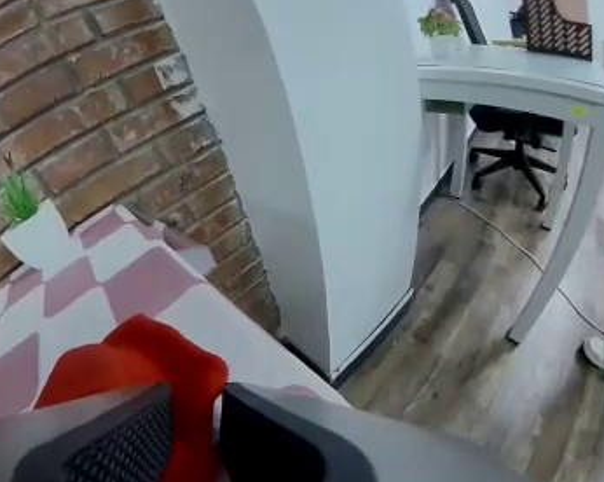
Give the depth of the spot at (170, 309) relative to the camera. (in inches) That's 6.0 inches.
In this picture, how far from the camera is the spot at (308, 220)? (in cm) I'd estimate 44.6 centimetres.
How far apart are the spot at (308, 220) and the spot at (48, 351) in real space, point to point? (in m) Estimated: 0.393 metres.
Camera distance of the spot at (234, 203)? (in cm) Approximately 53.6 centimetres.
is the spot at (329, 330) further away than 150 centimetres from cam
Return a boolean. False
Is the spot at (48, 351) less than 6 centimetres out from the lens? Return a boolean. False
